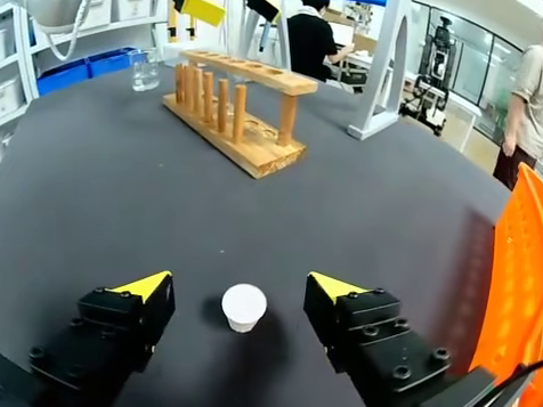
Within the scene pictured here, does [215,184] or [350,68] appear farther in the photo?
[350,68]

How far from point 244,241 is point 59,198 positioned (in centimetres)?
18.6

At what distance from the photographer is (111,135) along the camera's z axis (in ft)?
0.845

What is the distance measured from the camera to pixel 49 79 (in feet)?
2.992

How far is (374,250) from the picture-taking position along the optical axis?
6.94 inches

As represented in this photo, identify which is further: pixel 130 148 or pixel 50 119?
pixel 50 119

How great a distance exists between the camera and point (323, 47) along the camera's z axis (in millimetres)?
1388

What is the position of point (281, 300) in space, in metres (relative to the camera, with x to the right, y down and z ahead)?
(0.007, 0.060, 0.140)

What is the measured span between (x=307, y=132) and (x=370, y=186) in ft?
0.384

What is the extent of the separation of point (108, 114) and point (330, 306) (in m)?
0.402

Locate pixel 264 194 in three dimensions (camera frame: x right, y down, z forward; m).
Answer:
(-0.006, -0.008, 0.208)

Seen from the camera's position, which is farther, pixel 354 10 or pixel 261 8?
pixel 354 10

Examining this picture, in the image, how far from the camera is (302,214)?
7.73 inches

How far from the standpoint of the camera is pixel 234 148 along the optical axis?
0.230 m

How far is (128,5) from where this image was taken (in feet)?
3.387

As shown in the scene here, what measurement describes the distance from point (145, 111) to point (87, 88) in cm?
31.8

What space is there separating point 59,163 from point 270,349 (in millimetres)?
297

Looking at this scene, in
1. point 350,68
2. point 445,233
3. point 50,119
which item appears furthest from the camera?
point 350,68

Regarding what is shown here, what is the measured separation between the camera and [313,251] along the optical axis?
17.0 cm

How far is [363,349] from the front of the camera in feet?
0.207

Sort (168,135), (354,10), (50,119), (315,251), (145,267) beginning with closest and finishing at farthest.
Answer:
(145,267) < (315,251) < (168,135) < (50,119) < (354,10)

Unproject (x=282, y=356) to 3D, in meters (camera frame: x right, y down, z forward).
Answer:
(0.009, 0.084, 0.114)
